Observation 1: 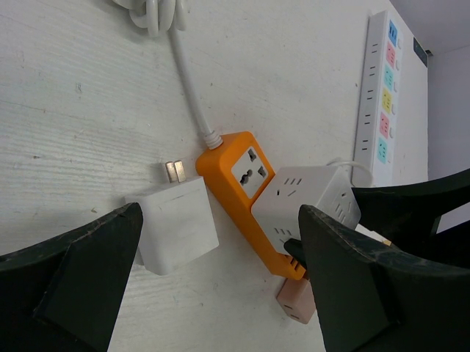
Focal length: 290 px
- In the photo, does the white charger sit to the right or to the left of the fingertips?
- Right.
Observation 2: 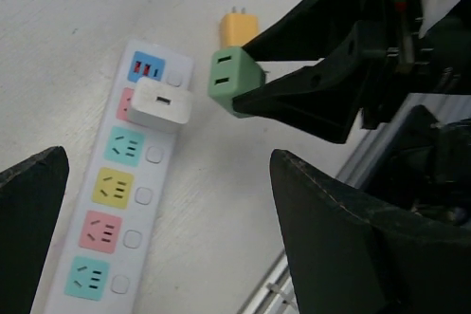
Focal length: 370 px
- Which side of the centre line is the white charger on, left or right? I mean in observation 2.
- Left.
